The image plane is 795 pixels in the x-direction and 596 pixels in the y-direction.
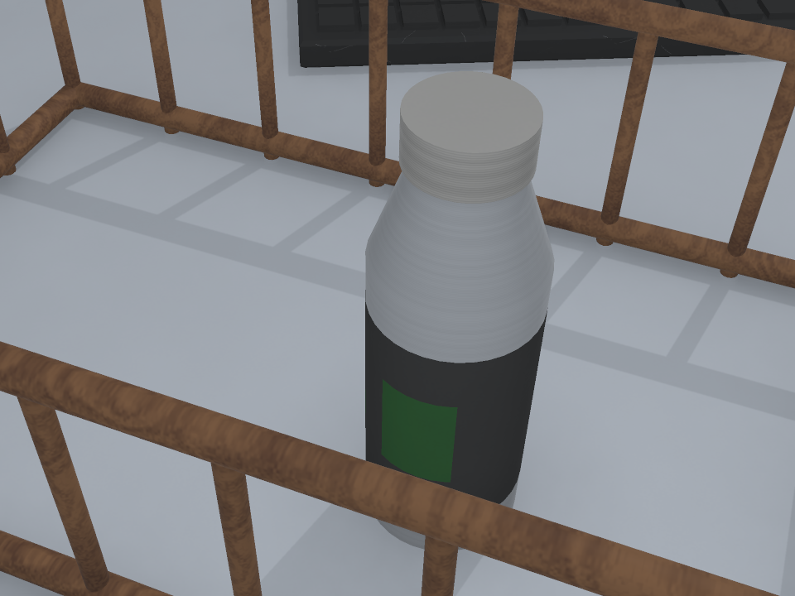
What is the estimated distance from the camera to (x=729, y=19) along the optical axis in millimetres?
320

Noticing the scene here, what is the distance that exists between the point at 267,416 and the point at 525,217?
13.5cm

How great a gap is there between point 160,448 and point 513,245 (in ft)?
0.483

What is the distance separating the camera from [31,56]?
47.8 centimetres

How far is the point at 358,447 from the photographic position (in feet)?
1.058

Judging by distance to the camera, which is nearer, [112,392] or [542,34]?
[112,392]

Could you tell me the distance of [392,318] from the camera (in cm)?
24.0

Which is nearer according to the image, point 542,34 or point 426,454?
point 426,454

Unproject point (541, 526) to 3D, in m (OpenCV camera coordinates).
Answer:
(0.026, 0.041, 0.189)

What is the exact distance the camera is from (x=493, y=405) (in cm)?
25.4

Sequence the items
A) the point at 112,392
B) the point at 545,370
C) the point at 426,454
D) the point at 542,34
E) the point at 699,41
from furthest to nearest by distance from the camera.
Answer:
the point at 542,34 → the point at 545,370 → the point at 699,41 → the point at 426,454 → the point at 112,392

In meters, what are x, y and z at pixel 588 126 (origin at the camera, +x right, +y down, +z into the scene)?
(0.082, -0.074, 0.447)

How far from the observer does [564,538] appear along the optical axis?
18.7 centimetres

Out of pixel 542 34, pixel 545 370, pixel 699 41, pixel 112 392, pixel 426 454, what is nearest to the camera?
pixel 112 392

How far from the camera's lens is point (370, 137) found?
40.0 cm

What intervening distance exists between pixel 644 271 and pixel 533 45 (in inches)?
5.66

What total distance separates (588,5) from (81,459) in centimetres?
21.1

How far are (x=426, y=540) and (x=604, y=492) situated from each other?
0.125 metres

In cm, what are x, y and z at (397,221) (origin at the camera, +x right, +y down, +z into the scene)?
(0.0, -1.7, 23.1)

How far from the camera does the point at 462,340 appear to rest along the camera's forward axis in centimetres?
23.6

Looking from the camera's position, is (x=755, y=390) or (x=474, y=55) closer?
(x=755, y=390)

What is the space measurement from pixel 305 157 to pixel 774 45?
0.182 metres

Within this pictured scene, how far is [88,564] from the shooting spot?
0.265 metres
